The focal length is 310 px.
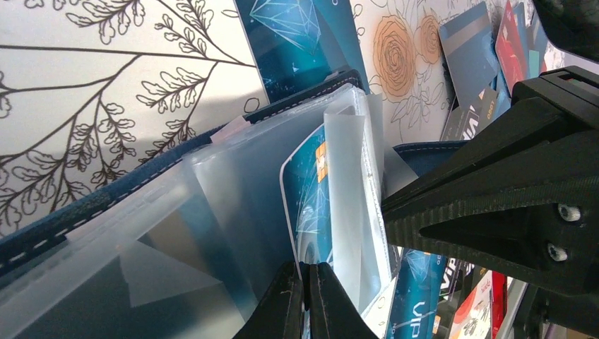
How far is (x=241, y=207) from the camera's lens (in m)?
0.09

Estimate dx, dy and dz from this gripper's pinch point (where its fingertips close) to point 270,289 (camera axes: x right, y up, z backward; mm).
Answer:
(-9, 6, 22)

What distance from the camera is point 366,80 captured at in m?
0.13

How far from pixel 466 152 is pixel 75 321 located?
13.5cm

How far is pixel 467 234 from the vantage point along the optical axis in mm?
131

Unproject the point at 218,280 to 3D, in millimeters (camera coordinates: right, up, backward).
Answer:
(-24, -32, -89)

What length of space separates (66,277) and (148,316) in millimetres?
23

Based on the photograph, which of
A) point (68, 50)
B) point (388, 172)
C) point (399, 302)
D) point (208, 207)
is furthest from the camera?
point (399, 302)

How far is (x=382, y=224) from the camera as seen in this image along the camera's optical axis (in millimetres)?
129

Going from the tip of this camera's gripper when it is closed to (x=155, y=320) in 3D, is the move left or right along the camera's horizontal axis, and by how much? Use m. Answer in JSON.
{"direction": "left", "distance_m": 0.039}

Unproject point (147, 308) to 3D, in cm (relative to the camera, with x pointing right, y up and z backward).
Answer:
(-3.8, -3.5, -7.6)

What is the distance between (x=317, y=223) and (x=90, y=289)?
6.3 centimetres

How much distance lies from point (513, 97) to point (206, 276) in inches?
6.22

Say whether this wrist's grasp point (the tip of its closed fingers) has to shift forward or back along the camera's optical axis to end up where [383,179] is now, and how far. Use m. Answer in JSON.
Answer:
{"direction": "forward", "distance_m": 0.036}

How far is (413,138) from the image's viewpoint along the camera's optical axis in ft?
0.54

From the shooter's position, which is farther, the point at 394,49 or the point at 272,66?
the point at 394,49

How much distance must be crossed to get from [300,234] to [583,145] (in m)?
0.10

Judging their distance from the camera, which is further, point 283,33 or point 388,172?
point 388,172

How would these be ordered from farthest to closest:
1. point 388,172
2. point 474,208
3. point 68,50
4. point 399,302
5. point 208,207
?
point 399,302 > point 388,172 > point 474,208 > point 208,207 > point 68,50

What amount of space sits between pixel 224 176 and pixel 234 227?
16mm

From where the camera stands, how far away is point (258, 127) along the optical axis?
0.09 meters

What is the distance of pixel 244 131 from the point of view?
0.286 feet

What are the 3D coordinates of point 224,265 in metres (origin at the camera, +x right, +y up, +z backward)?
(-0.022, -0.029, -0.090)

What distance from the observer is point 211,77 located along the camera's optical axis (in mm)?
85

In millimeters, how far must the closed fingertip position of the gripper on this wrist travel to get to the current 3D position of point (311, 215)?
20

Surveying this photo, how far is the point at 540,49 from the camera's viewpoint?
0.34 metres

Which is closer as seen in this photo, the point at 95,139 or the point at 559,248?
the point at 95,139
